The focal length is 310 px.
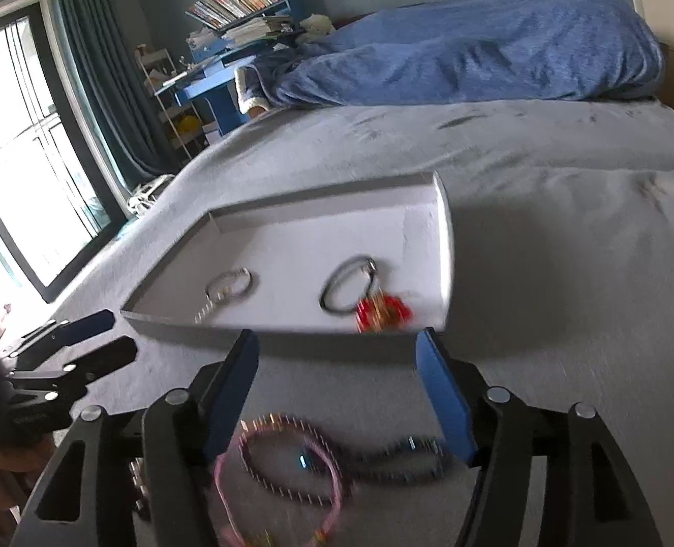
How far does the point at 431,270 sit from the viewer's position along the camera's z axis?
0.235m

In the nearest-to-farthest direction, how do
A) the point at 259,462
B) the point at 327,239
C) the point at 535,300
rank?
the point at 259,462 → the point at 535,300 → the point at 327,239

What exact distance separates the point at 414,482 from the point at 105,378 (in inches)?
11.59

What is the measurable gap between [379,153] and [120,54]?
212.6 centimetres

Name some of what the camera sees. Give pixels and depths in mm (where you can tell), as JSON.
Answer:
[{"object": "blue blanket", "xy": [466, 53], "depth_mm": 645}, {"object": "silver ring bracelet", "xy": [230, 284]}, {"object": "shallow grey tray", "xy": [446, 251]}, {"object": "dark beaded bracelet", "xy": [390, 459]}, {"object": "black ring", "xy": [346, 284]}, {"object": "pink bracelet", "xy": [278, 494]}]

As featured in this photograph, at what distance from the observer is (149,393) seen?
0.702 feet

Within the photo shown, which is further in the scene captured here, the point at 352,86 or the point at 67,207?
the point at 67,207

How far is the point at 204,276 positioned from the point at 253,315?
11.3 cm

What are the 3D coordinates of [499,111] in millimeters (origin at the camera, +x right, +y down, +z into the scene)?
(336, -327, 516)

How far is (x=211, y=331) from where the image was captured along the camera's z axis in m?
0.207

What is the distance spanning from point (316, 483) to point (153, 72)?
243.4cm

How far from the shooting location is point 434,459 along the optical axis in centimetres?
13.3

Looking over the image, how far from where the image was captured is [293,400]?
18.5 cm

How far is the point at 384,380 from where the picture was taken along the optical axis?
17.9 cm

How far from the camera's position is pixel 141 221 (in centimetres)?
54.3

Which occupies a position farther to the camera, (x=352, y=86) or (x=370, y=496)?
(x=352, y=86)

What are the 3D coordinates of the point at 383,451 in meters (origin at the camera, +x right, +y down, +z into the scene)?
(0.024, 0.095, 0.145)

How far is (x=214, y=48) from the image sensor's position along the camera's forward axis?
1.417m
